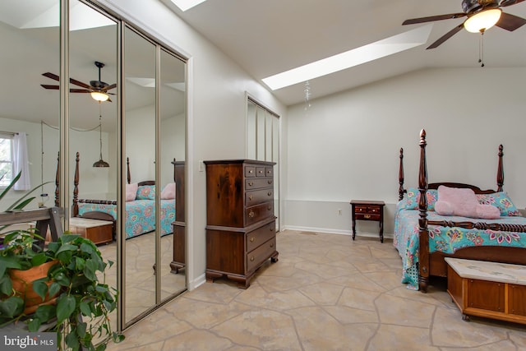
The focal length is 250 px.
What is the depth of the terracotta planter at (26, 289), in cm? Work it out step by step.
Edge pixels: (10, 273), (56, 262)
True size ≈ 16.4 cm
Size in pixels = √((56 − 10)² + (273 − 262)²) = 47 px
Distance from the camera = focal length × true size ÷ size in pixels = 250 × 16.4 ÷ 47 = 87.2 cm
